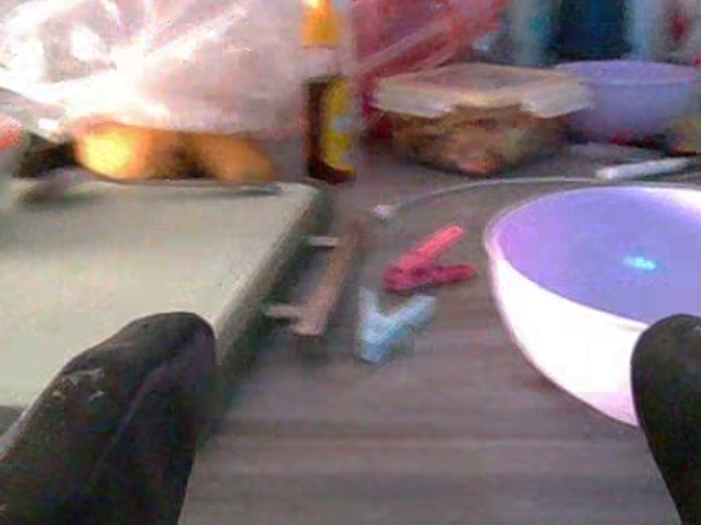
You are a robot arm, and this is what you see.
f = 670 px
which is nearer, pixel 580,435 or pixel 387,364

pixel 580,435

Pixel 479,422 is how far from the camera, in centimeters?

25.2 centimeters

Tell me the distance between the camera and pixel 570,423. In centimeters, please.

24.7 centimeters

In three-dimensional space, how far apart are pixel 580,435 and pixel 339,400, in centimeters?

9.5 centimeters

distance from camera to pixel 461,399, in centimeters?

26.6 centimeters

What's the distance from my viewpoint to pixel 339,400, in centimeters?

26.9 centimeters

